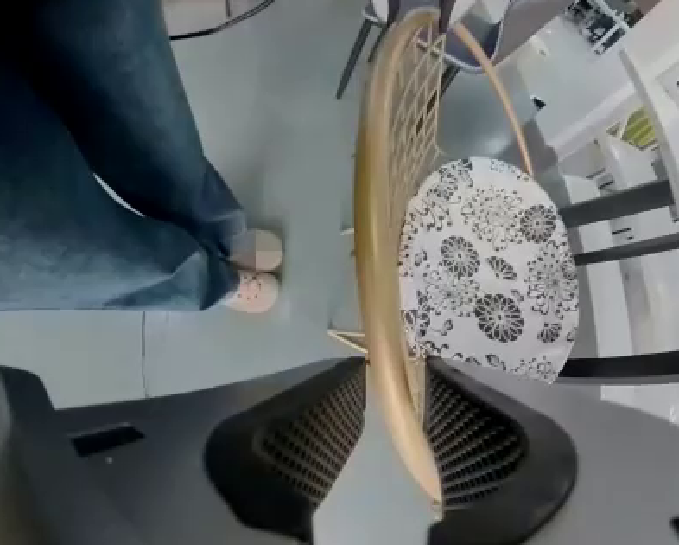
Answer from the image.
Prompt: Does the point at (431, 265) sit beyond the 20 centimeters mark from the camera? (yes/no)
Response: Yes

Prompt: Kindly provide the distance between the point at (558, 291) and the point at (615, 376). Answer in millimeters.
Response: Straight line: 188 millimeters.

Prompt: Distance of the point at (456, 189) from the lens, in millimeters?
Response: It's roughly 380 millimeters from the lens.

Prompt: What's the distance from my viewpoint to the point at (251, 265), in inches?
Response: Around 33.6 inches.

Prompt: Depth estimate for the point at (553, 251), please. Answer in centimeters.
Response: Roughly 39.8 centimeters.

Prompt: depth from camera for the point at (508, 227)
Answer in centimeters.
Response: 40.3 centimeters.

